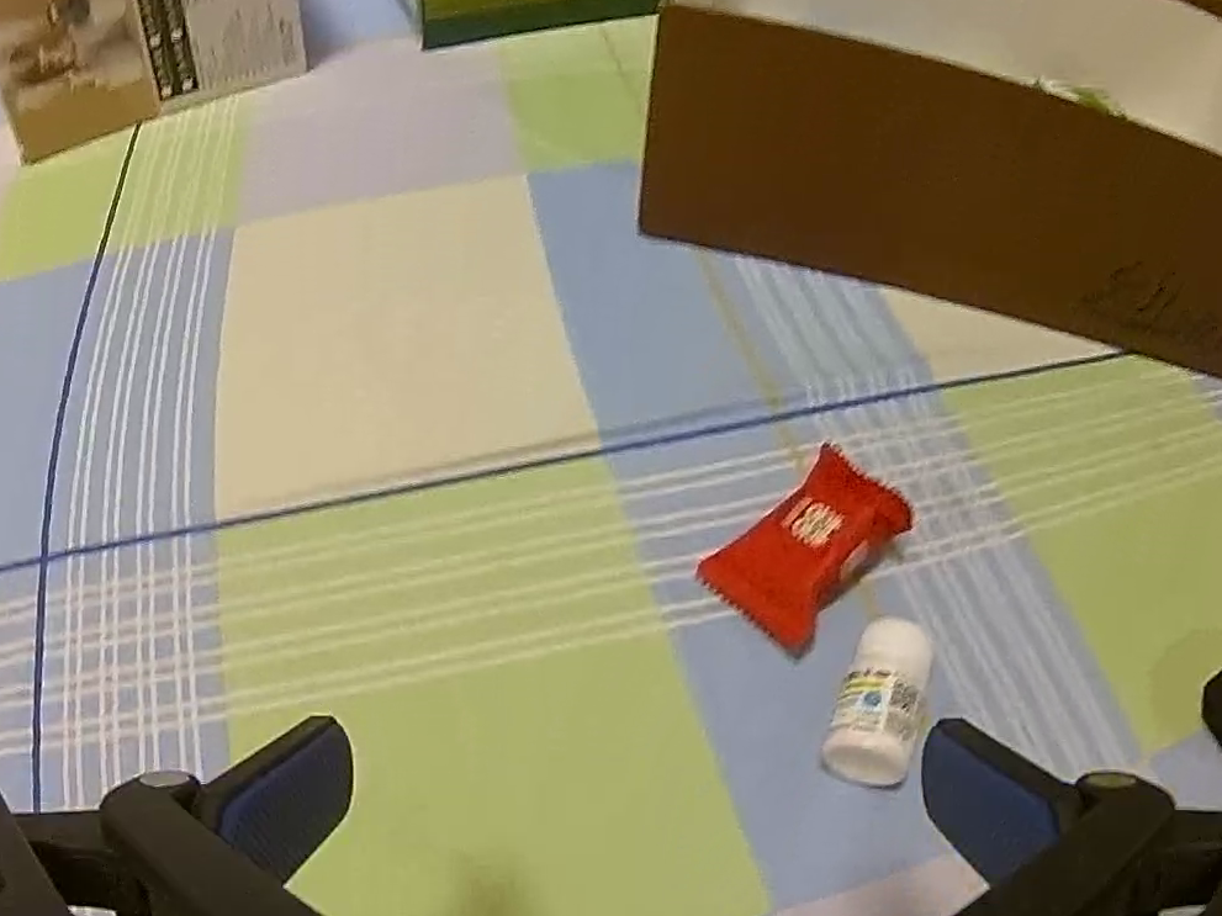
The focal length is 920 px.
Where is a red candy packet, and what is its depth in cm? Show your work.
Location: (791, 562)
Endpoints: (744, 614), (865, 474)
Apparent span = √((865 − 744)² + (614 − 474)²) = 185 px
Real span ≈ 6.5 cm
Distance from the camera = focal length × real span ÷ apparent span = 920 × 6.5 ÷ 185 = 32.3 cm
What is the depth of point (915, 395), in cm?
37.1
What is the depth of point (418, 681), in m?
0.28
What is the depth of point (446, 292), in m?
0.38
